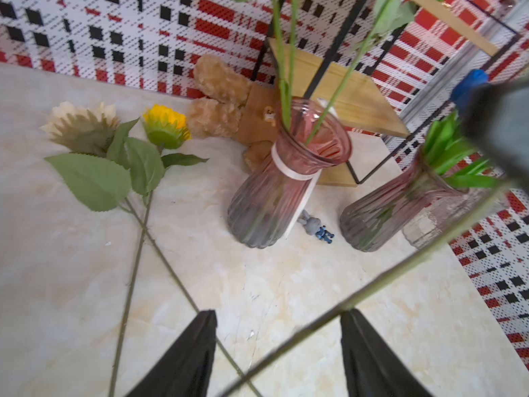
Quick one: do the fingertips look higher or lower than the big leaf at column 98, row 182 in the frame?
lower
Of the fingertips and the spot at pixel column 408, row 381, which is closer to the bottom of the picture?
the spot at pixel column 408, row 381
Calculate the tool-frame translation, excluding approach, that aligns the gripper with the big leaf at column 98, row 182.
left 0.240m and down 0.039m
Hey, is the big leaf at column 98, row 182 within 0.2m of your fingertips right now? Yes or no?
no
